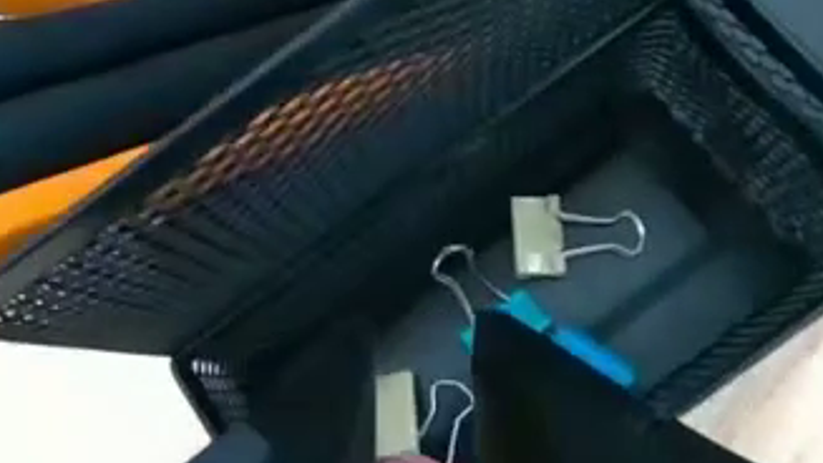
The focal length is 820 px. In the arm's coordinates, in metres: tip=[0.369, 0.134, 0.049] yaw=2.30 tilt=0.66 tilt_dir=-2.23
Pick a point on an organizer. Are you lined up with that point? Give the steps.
Organizer: pixel (728, 104)
Spot straight below the gripper: (446, 387)
Gap right in the image ≈ 0.050 m
Gap up in the image ≈ 0.042 m
Image right, in the arm's axes = (cos(yaw), sin(yaw)) = (cos(2.30), sin(2.30)) = (-0.666, 0.746)
Image up, in the arm's axes = (-sin(yaw), cos(yaw)) = (-0.746, -0.666)
Move = gap right × image right + gap up × image up = 0.050 × (-0.666, 0.746) + 0.042 × (-0.746, -0.666) = (-0.065, 0.009) m
Target = tip + move = (0.369, 0.134) + (-0.065, 0.009) = (0.304, 0.143) m
Distance to move = √((-0.065)² + 0.009²) = 0.066 m
Lined up (within 0.02 m)? 0.066 ≥ 0.02, so no
